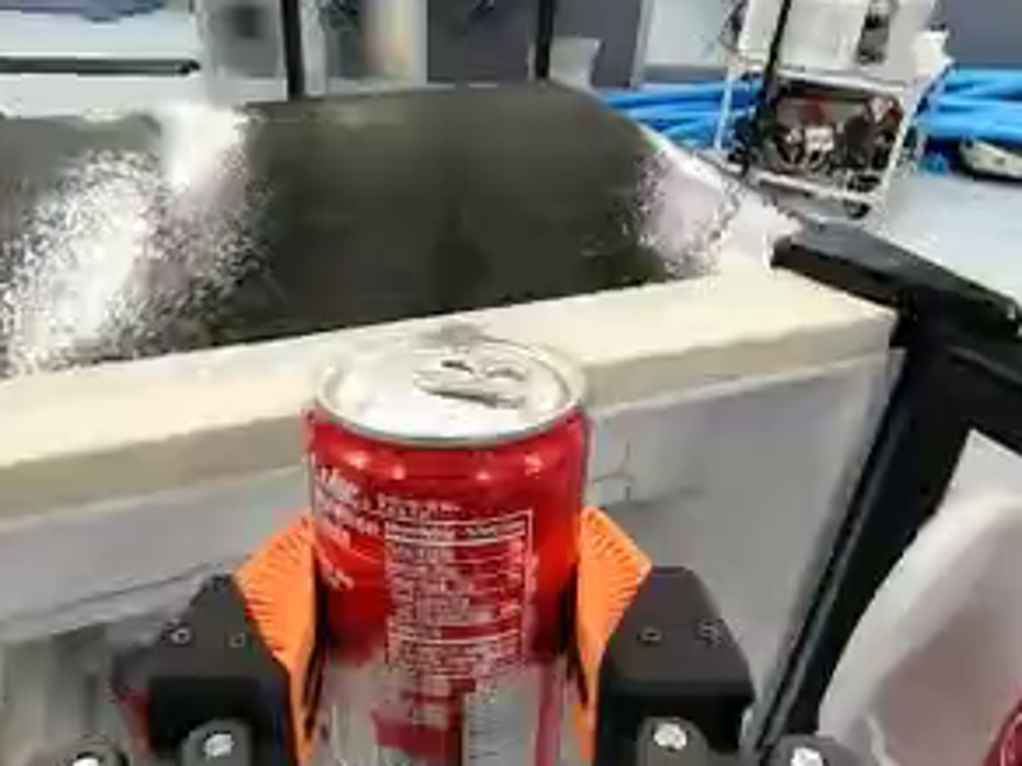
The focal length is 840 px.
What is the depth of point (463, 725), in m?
0.167
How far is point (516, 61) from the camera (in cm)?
322.7
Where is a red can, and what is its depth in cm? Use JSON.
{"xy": [449, 438], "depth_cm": 14.4}
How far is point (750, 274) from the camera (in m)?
0.371
